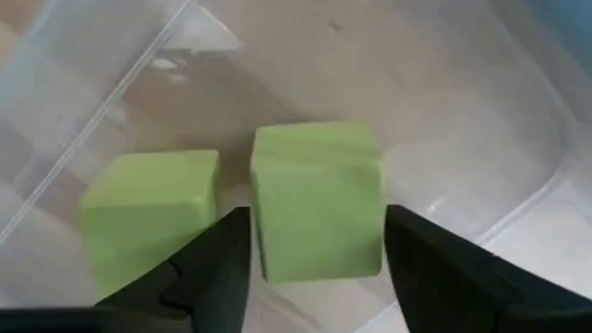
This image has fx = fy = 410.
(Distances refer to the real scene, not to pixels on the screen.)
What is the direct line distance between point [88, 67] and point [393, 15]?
0.085m
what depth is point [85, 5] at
0.104m
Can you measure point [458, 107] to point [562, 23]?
0.034m
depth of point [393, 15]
0.110m
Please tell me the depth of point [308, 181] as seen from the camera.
0.091m
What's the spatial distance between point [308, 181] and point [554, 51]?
0.082m
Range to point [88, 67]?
0.111m
